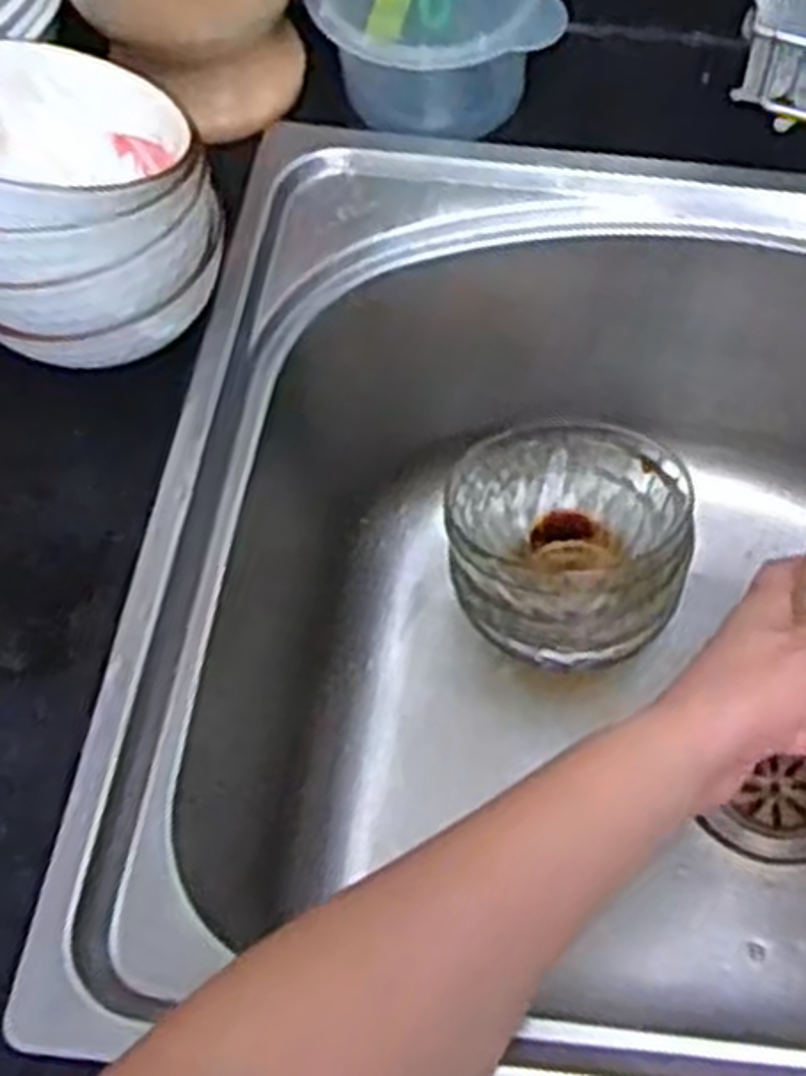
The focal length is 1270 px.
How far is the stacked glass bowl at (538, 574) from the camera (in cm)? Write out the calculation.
Edge pixels: (444, 531), (695, 531)
Real span ≈ 12.6 cm
Span in pixels = 695 - 444 = 251 px
Depth = focal length × real span / span in pixels = 1270 × 12.6 / 251 = 63.8 cm
